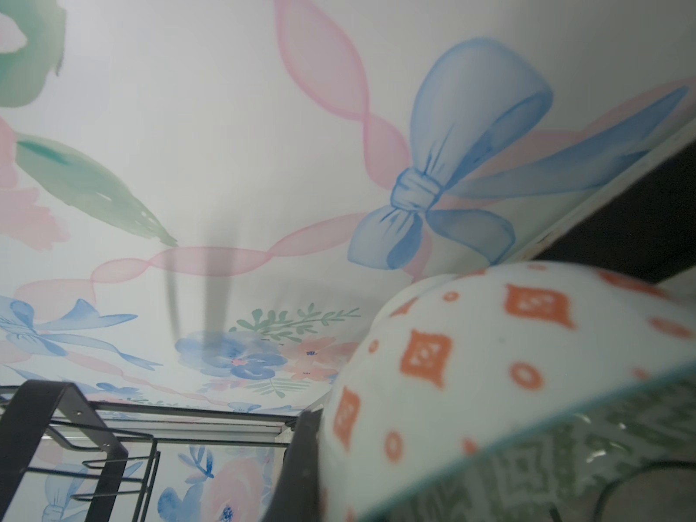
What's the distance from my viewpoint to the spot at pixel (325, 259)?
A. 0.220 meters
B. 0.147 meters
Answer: A. 0.220 meters
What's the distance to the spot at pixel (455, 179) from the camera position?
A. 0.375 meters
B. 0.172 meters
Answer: B. 0.172 meters
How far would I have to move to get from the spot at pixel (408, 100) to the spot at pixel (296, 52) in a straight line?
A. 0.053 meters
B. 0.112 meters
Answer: A. 0.053 meters
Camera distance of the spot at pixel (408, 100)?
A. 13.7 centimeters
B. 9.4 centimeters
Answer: A. 13.7 centimeters
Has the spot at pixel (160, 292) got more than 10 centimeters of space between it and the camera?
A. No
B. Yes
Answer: B. Yes
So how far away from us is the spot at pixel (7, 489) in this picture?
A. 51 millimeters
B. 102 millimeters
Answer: B. 102 millimeters
